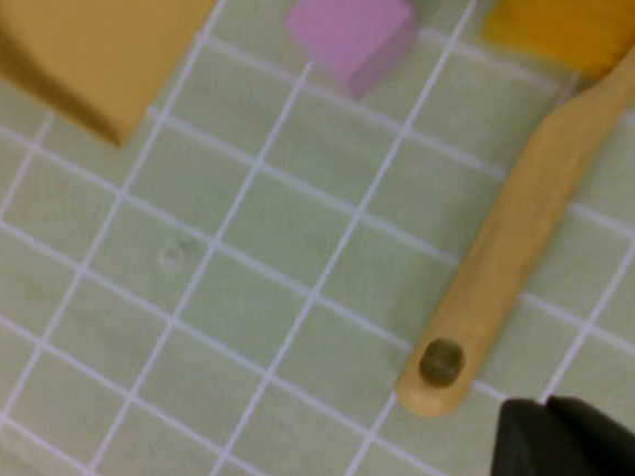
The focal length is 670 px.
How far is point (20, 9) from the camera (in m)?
0.308
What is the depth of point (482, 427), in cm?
26.5
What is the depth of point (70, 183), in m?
0.297
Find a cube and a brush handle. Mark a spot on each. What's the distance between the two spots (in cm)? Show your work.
Cube: at (350, 32), depth ≈ 27.4 cm
Brush handle: at (441, 372), depth ≈ 27.1 cm
Difference in the image plane ≈ 14.3 cm
Depth difference = 27.4 − 27.1 = 0.3 cm
Total distance = √(difference in the image plane² + depth difference²) = √(14.3² + 0.3²) = 14.3 cm
